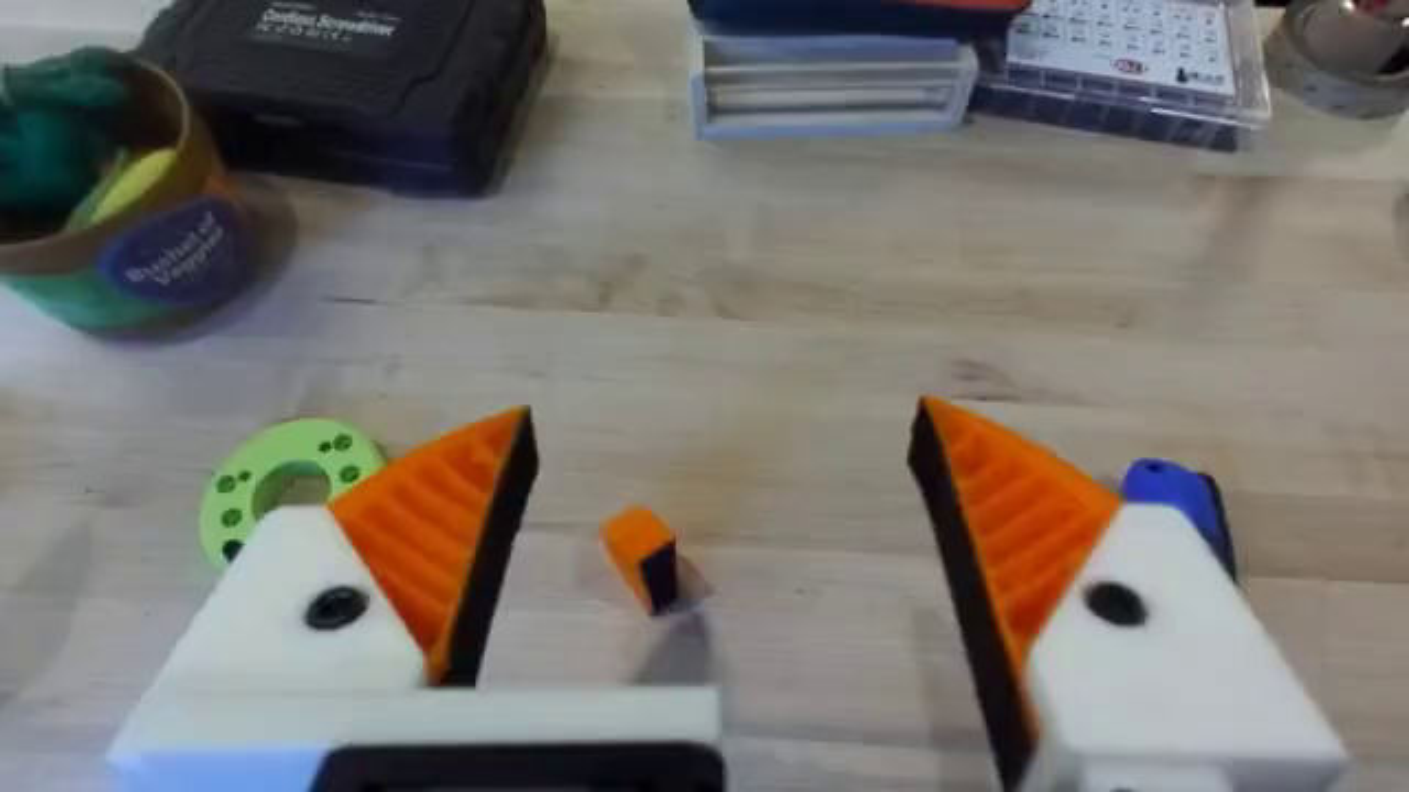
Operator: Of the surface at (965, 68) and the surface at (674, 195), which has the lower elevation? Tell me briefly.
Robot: The surface at (674, 195) is lower.
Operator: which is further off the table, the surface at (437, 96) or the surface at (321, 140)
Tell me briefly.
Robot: The surface at (437, 96) is higher.
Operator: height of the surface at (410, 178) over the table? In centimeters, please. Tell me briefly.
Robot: Its height is 1.6 cm.
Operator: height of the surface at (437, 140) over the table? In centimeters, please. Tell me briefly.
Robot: It's 5.3 cm up.
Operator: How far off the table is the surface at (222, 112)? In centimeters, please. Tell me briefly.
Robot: Its height is 4.9 cm.
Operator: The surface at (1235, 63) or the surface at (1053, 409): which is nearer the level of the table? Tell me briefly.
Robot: It's the surface at (1053, 409).
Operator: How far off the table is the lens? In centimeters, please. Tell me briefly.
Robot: The camera is at 39.6 cm.
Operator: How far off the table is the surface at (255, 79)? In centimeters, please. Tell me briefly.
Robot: Its height is 6.1 cm.
